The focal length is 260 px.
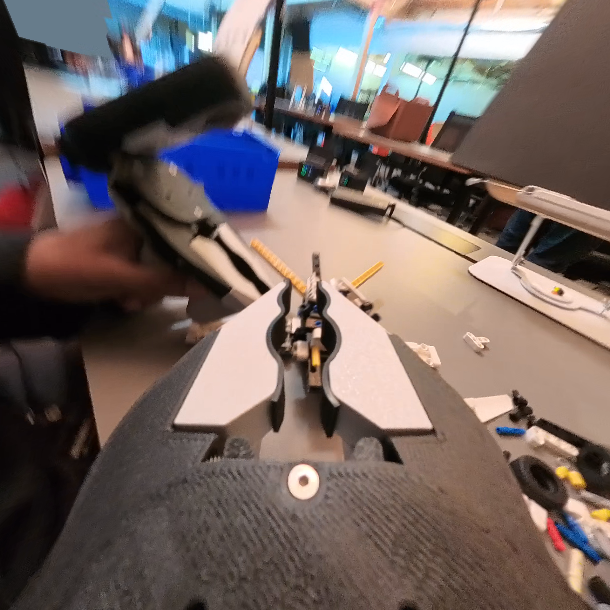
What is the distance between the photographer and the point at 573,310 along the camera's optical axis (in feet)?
1.314

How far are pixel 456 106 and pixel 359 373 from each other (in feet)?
20.839

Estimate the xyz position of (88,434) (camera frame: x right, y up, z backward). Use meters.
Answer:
(-0.193, -0.116, -0.228)

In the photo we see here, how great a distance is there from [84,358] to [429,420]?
23.4cm

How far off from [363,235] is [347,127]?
2206 mm

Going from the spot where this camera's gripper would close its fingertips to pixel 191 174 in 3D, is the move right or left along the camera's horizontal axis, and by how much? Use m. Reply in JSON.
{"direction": "left", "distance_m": 0.173}

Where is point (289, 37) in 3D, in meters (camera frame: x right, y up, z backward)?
(-0.130, 2.305, -2.204)

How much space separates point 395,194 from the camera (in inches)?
120.64

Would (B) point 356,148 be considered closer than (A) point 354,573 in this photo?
No

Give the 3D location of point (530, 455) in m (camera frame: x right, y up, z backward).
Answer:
(0.161, -0.108, -0.183)

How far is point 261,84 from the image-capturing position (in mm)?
3263

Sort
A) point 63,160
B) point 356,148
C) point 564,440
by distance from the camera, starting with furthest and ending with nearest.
point 356,148
point 63,160
point 564,440

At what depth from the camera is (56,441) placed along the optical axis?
0.206 meters

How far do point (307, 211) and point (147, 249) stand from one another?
39.9cm

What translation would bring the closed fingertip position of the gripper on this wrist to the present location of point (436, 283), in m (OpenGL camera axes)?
(0.203, 0.018, -0.242)

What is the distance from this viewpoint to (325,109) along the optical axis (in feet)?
7.620

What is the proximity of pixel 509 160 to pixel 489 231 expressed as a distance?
3.727 metres

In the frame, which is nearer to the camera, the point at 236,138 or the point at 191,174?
the point at 191,174

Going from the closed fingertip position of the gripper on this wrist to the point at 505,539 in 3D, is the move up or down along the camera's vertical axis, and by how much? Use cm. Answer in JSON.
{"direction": "down", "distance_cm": 5.4}

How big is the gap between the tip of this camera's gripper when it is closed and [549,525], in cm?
21.3

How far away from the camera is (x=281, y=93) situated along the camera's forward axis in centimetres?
302.1

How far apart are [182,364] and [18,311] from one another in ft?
0.638

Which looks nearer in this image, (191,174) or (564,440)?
(564,440)

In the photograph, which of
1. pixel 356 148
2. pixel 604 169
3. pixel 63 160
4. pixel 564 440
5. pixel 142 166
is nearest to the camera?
pixel 142 166

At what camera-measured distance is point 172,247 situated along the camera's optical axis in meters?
0.160

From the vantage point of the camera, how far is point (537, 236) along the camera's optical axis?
1632mm

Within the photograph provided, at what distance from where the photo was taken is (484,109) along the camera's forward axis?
0.405m
